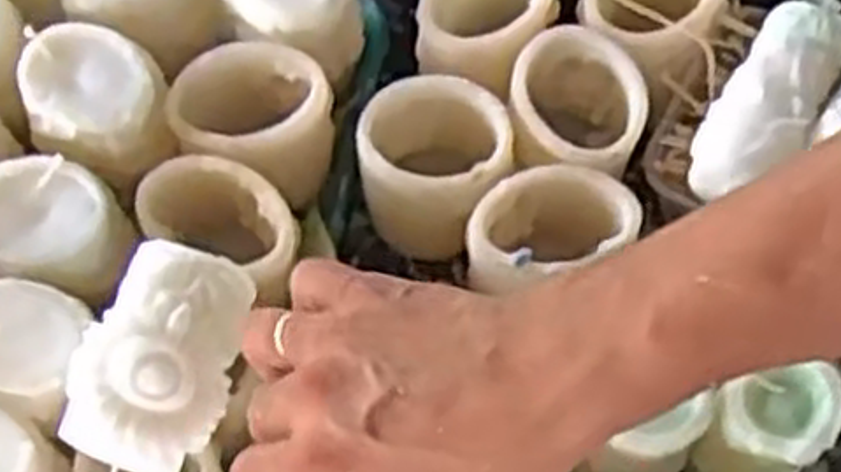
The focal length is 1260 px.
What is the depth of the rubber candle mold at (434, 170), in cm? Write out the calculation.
Edges: (434, 75), (434, 263)
Physical size ≈ 9.7 cm
Size in pixels = 263 − 75 = 188 px
Distance from the camera = focal length × physical size / size in pixels = 1260 × 9.7 / 188 = 65.0 cm
